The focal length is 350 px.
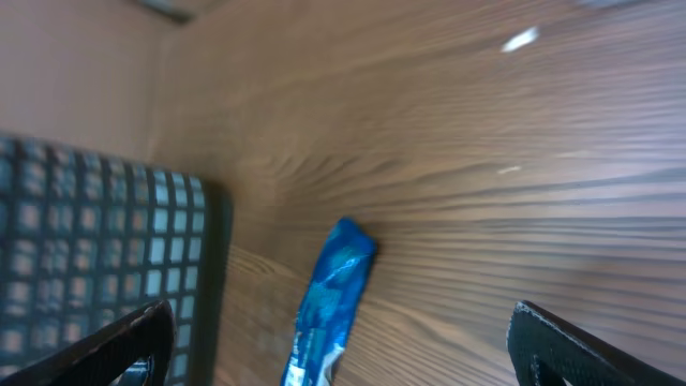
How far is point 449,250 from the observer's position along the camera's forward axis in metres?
0.259

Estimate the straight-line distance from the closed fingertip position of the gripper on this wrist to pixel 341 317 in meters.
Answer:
0.222

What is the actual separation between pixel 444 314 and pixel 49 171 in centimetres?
36.3

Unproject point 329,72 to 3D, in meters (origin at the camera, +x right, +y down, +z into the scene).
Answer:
(-0.011, -0.126, 0.370)

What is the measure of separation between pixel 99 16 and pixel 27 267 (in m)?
0.609

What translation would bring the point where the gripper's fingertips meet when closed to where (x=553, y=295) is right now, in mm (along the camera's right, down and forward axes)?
(130, 29, 115)

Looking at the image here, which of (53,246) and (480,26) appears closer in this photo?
(480,26)

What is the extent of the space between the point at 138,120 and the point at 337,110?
0.607 meters

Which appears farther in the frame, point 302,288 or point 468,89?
point 302,288

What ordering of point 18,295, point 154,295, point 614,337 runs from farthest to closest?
point 154,295 > point 18,295 > point 614,337

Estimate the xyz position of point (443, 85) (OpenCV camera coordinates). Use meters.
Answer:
(0.082, -0.084, 0.276)

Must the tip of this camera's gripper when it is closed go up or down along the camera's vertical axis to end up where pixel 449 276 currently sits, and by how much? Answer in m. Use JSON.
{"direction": "down", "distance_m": 0.028}

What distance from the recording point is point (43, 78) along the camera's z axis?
0.643 m

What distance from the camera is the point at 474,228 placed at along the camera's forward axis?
0.248m

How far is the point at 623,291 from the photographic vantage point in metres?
0.188

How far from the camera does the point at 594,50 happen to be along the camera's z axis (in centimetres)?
20.8

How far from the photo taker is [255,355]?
1.346ft

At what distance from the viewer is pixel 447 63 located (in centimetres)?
27.5

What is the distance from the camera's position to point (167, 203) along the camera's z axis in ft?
1.298

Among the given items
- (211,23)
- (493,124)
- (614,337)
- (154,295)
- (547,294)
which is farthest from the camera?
(211,23)

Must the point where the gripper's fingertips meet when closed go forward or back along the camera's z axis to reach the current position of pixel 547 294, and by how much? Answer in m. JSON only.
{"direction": "forward", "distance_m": 0.118}

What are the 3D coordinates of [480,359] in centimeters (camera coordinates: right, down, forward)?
(9.6, 11.5, 23.6)

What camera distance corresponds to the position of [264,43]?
466mm

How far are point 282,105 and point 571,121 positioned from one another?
30.5 centimetres

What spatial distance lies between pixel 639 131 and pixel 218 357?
0.501 meters

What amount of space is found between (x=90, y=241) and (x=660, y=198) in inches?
17.44

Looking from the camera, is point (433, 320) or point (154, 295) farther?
point (154, 295)
